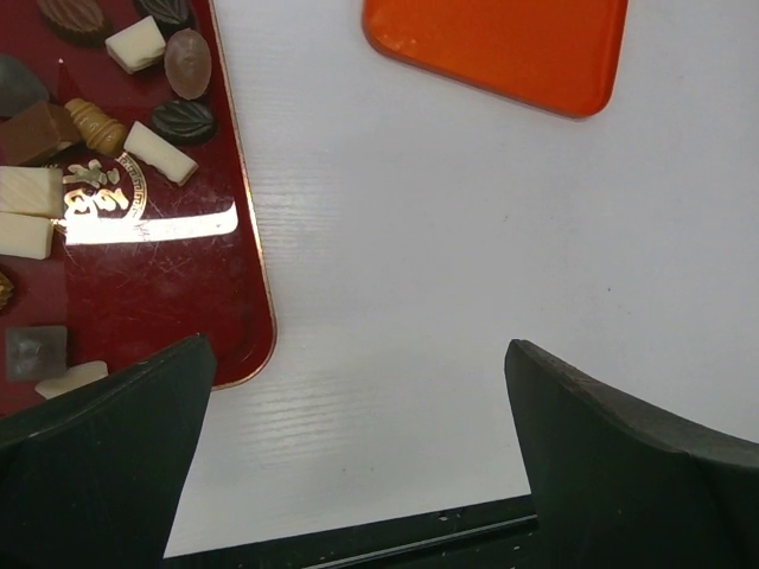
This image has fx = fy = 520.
Input: If this photo were rotated a quarter turn clockwise, which part would the chocolate at [8, 89] end up in, top or bottom?
Output: top
Input: If a scanner swept across the photo starting from its right edge, which would it reach first, the orange lid at [528, 48] or the chocolate at [8, 89]?
Output: the orange lid
Input: Moving the orange lid at [528, 48] which way, left or right, would make it less off-centre in the picture?
Output: left
